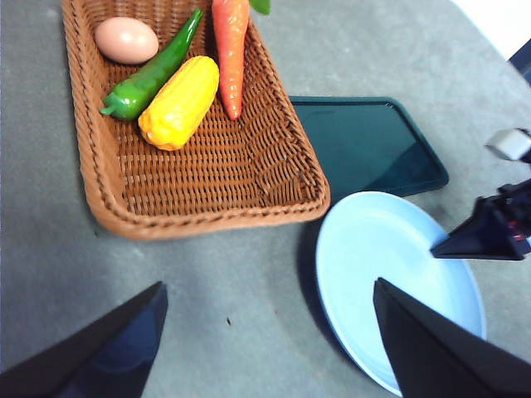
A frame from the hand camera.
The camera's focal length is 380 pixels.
**Question:** Please report the distance between the fingertips and the plate located at <375, 234>. Report lengths in cm. Leave out the unit.
**Answer:** 31.6

**Question:** How far from the camera would you say the green pepper located at <129, 97> is, in cm? Leave out the unit.
**Answer:** 32.4

**Question:** Looking at the wrist feed, should the fingers be moved up or down to point at the green pepper located at <129, 97>?
**Answer:** up

**Question:** What left-right shift would put the TCP in line with the brown wicker basket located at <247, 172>, in cm?
**Answer:** left by 2.5

**Question:** Do you need to move left to be aligned with the green pepper located at <129, 97>?
**Answer:** yep

**Question:** How far would the fingers have to move in a straight line to touch the corn, in cm? Leave out the unit.
**Answer:** 23.1

